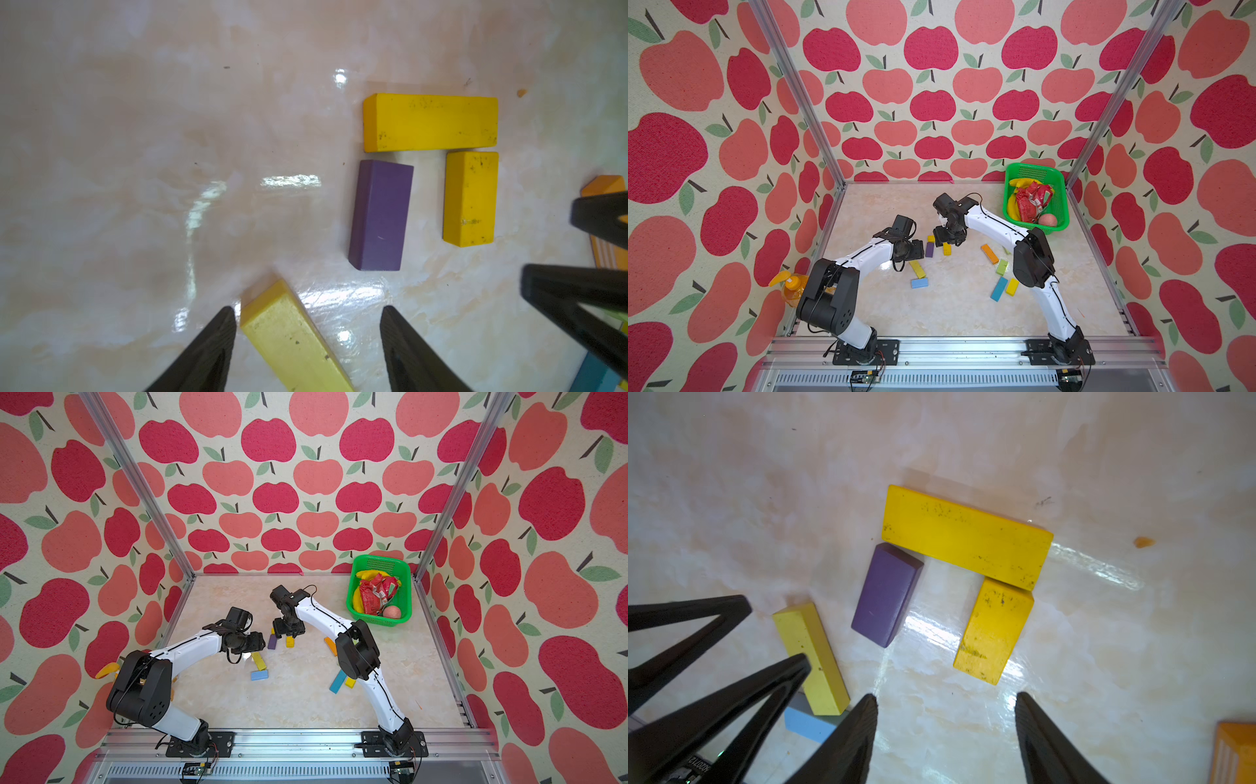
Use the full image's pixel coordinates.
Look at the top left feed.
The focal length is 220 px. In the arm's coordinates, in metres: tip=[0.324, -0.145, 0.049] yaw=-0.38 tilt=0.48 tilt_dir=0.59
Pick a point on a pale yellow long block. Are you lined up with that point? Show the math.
Pale yellow long block: at (295, 338)
Spot straight below the gripper: (294, 278)
Offset right in the picture ≈ -0.002 m
Offset up in the picture ≈ -0.025 m
Picture right, in the arm's axes = (cos(yaw), sin(yaw)) = (cos(-0.38), sin(-0.38)) = (0.929, -0.371)
Picture up, in the arm's axes = (-sin(yaw), cos(yaw)) = (0.371, 0.929)
Move = offset right × picture right + offset up × picture up = -0.002 × (0.929, -0.371) + (-0.025) × (0.371, 0.929) = (-0.011, -0.022) m
New position = tip + move = (0.324, -0.145) + (-0.011, -0.022) = (0.313, -0.167) m
Distance to move = √((-0.011)² + (-0.022)²) = 0.025 m
Lined up (within 0.02 m)? 0.025 ≥ 0.02, so no
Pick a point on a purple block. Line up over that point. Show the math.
Purple block: at (381, 215)
Spot straight below the gripper: (294, 278)
Offset right in the picture ≈ 0.048 m
Offset up in the picture ≈ 0.035 m
Picture right, in the arm's axes = (cos(yaw), sin(yaw)) = (cos(-0.38), sin(-0.38)) = (0.929, -0.371)
Picture up, in the arm's axes = (-sin(yaw), cos(yaw)) = (0.371, 0.929)
Move = offset right × picture right + offset up × picture up = 0.048 × (0.929, -0.371) + 0.035 × (0.371, 0.929) = (0.058, 0.015) m
New position = tip + move = (0.324, -0.145) + (0.058, 0.015) = (0.382, -0.130) m
Distance to move = √(0.058² + 0.015²) = 0.060 m
Lined up already (within 0.02 m)? 0.060 ≥ 0.02, so no
